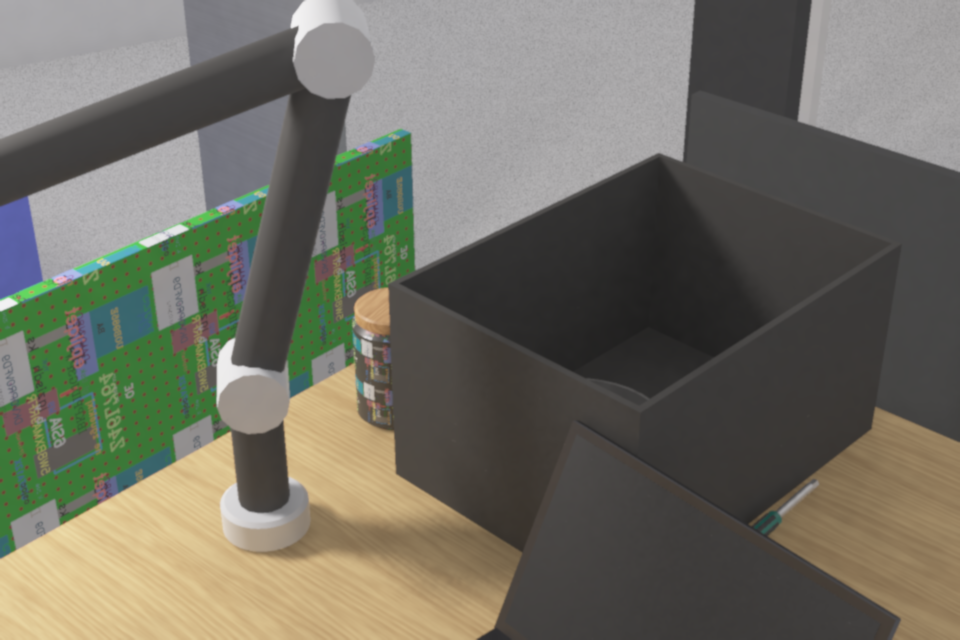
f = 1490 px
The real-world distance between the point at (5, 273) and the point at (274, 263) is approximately 1.26 m.
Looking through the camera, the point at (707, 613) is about 1.14 m away.
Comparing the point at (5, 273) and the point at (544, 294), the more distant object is the point at (5, 273).
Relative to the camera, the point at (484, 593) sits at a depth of 1.34 m.
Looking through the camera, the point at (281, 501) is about 1.39 m away.
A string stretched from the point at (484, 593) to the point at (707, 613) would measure 0.26 m.
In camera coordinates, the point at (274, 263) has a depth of 1.25 m.
